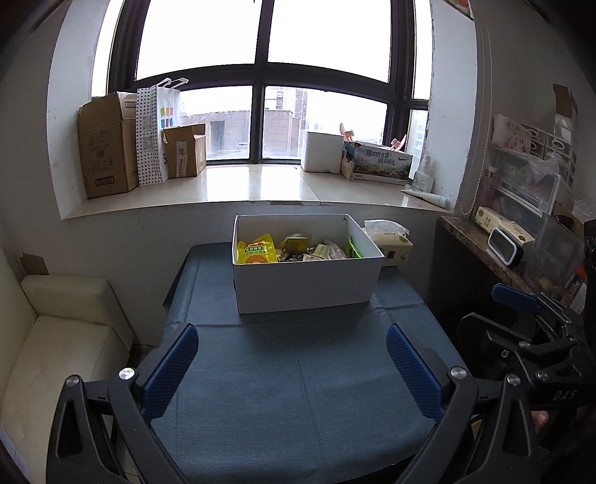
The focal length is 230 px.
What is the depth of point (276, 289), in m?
0.415
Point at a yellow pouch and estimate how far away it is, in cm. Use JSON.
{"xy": [259, 251], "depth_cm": 47.1}
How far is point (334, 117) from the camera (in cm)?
100.6
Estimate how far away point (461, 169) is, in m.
0.640
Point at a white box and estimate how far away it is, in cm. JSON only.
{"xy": [282, 286], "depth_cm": 41.4}
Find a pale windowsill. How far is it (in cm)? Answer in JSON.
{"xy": [255, 184], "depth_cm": 73.7}
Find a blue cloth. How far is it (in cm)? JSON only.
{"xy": [288, 397], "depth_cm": 30.0}
